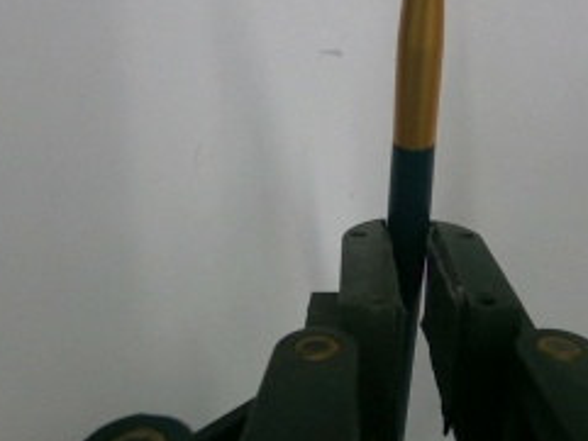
d_depth(the surface at (123, 91), the pen near (415, 125)) (millimetres): 80
the surface at (301, 10) ↔ the pen near (415, 125) distance (millimetres): 94
estimated 3D distance, the surface at (386, 120) to the surface at (340, 339) (millimetres): 98
